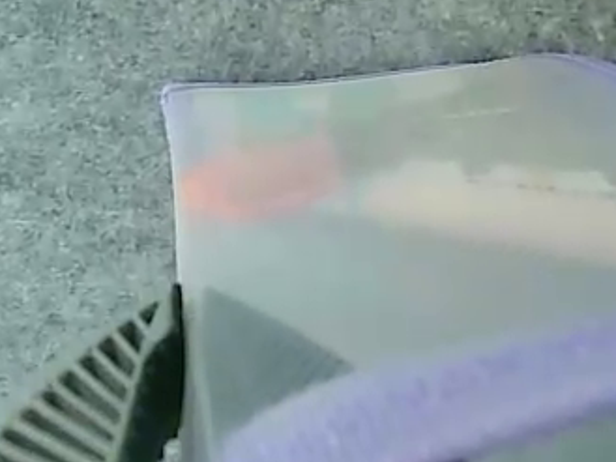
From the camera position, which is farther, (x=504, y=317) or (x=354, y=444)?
(x=504, y=317)

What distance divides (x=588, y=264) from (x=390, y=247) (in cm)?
5.9

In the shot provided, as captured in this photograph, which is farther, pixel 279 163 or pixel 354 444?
pixel 279 163

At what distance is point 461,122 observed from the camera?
0.266 metres

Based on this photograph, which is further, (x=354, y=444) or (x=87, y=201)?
(x=87, y=201)

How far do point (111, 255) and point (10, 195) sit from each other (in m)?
0.039

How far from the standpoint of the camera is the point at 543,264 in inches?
10.32

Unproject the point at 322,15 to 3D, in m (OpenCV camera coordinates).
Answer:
(0.005, -0.071, 0.276)

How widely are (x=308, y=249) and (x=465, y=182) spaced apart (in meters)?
0.053

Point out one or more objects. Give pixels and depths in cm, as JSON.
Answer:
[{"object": "pouch", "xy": [500, 268], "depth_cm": 26.2}]

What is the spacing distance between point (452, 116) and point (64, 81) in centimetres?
12.7

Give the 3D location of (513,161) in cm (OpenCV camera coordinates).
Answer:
(6.4, -2.2, 26.6)

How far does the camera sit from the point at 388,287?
0.261 m

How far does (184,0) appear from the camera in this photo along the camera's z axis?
275 mm

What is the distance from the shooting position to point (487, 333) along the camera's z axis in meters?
0.258

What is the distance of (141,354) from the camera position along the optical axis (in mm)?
112

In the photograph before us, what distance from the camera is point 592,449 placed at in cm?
25.7

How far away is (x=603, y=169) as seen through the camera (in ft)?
0.873
